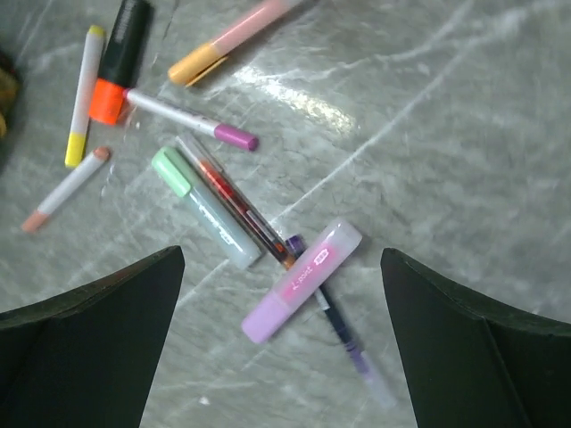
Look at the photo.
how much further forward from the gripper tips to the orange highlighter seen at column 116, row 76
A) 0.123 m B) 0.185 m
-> B
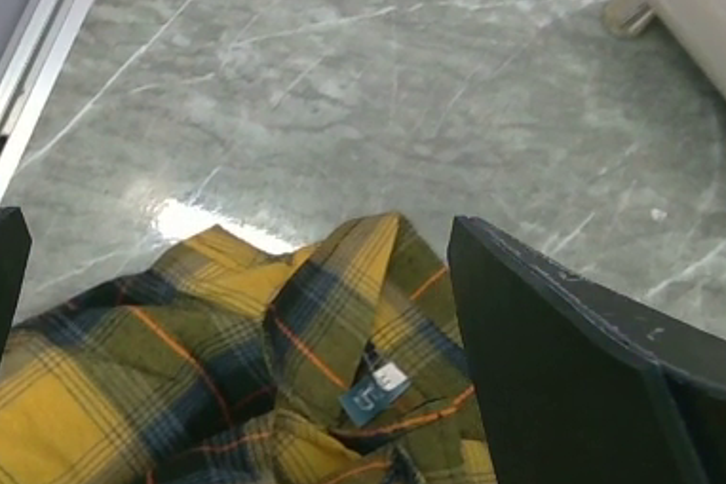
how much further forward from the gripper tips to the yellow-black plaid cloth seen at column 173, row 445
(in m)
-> 0.016 m
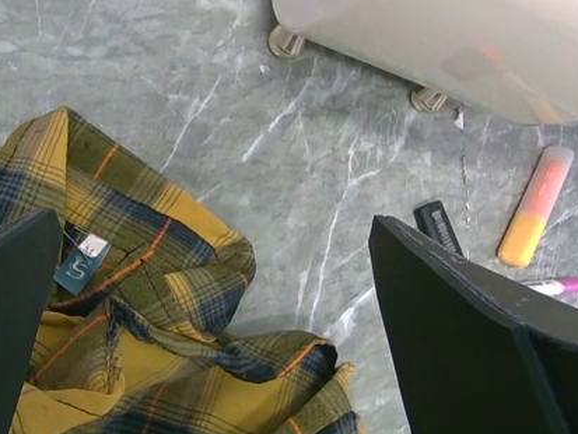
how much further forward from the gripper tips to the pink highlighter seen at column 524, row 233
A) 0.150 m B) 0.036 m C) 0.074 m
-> A
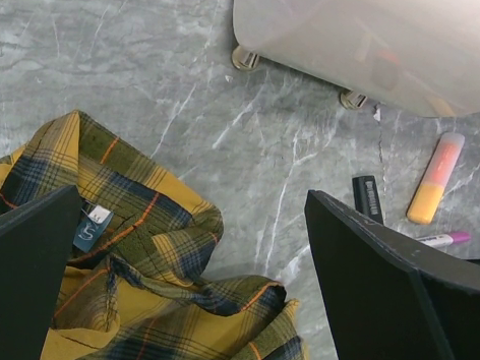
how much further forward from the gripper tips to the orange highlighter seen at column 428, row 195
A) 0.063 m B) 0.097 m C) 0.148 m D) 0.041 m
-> C
